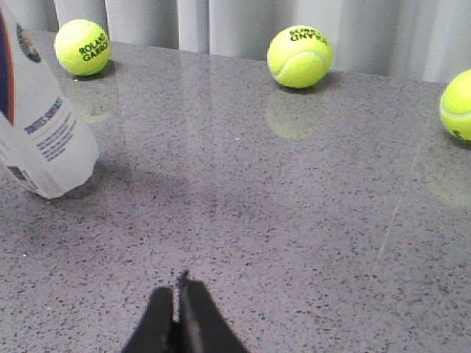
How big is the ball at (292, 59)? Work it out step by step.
Actual size: about 6.8 cm
Edges: (270, 71), (328, 42)
Size in pixels = sqrt((328 - 270)^2 + (71 - 42)^2) = 65 px
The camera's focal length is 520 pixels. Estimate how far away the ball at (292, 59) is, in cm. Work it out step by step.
Distance = focal length * actual size / size in pixels = 520 * 6.8 / 65 = 54.4 cm
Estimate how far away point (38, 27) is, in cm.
84.7
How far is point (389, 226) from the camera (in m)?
0.38
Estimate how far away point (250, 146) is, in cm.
48.9
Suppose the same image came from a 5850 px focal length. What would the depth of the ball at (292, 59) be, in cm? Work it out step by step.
Distance = focal length * actual size / size in pixels = 5850 * 6.8 / 65 = 612.0 cm
